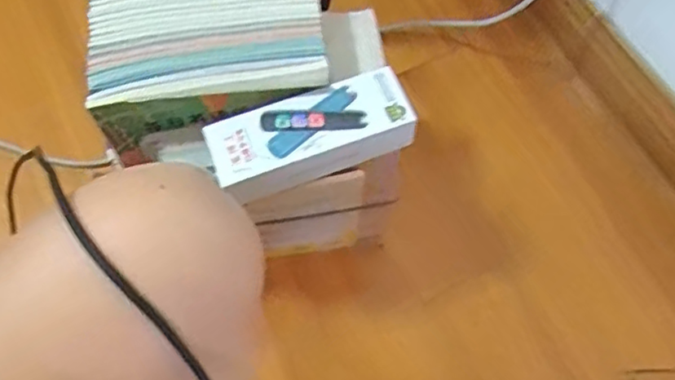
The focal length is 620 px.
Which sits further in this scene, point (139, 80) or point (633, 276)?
point (633, 276)

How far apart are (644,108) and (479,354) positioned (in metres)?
0.41

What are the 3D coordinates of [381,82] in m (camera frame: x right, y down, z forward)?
(0.038, -0.094, 0.547)

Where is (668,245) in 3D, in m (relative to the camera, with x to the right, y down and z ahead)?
(0.429, 0.072, 0.804)

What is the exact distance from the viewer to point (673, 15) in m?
1.54

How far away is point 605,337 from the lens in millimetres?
753

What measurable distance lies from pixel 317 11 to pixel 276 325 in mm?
315

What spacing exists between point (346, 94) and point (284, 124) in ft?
0.20

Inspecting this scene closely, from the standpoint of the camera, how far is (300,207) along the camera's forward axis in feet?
1.96

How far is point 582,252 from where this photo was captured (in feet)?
2.65

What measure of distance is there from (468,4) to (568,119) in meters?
0.30

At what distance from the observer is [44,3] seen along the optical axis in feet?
4.44

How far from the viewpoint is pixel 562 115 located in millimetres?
866

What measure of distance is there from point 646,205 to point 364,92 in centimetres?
48.7

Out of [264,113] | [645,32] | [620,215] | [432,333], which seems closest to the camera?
[264,113]

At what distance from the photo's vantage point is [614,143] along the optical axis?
0.85 meters

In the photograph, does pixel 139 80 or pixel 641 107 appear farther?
pixel 641 107

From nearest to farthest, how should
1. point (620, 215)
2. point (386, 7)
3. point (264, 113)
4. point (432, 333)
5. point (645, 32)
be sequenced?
point (264, 113)
point (432, 333)
point (620, 215)
point (386, 7)
point (645, 32)

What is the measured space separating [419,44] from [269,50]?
371 millimetres

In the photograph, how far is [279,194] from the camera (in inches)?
22.00

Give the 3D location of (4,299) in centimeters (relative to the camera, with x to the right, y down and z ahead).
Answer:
(-15.0, 4.9, 28.0)

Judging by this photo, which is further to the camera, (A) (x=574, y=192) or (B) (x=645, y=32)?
(B) (x=645, y=32)

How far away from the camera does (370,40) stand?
63.5cm
